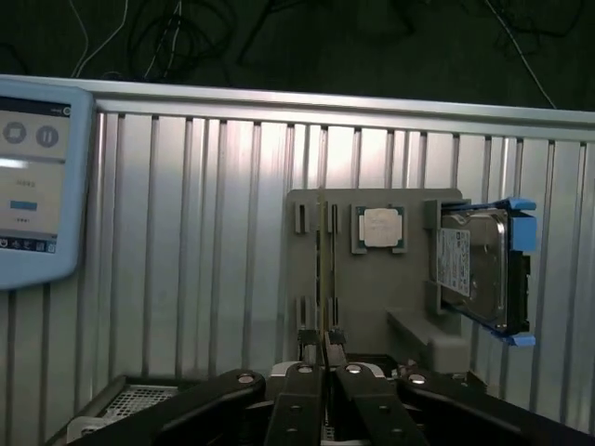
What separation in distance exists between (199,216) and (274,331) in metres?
0.164

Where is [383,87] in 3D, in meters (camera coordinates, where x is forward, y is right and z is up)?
(1.262, 0.301, 0.484)

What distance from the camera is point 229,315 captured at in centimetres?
43.7

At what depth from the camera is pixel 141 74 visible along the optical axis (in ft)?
4.127

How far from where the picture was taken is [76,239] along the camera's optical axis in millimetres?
403

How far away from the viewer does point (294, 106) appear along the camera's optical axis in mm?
438

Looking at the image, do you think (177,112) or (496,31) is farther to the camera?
(496,31)

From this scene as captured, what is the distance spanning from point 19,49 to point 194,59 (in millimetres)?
607

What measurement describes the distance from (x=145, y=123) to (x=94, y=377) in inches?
12.24

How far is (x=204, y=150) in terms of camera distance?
0.437 m

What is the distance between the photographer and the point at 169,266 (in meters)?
0.435

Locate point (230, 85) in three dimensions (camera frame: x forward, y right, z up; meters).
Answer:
(1.252, -0.228, 0.486)

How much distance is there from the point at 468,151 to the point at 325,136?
0.175 metres

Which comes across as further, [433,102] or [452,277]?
[433,102]

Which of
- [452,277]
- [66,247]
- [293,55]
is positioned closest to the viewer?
[452,277]

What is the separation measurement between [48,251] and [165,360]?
7.06 inches

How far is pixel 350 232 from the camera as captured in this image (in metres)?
0.427

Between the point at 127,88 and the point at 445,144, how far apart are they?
385 millimetres

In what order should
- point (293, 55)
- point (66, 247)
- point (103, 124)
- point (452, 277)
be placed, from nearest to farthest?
point (452, 277)
point (66, 247)
point (103, 124)
point (293, 55)

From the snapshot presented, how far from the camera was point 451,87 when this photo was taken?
1.278 meters

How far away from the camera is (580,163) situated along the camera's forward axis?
1.479 feet

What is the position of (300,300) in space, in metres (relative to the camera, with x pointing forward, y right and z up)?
(0.421, 0.005, -0.084)
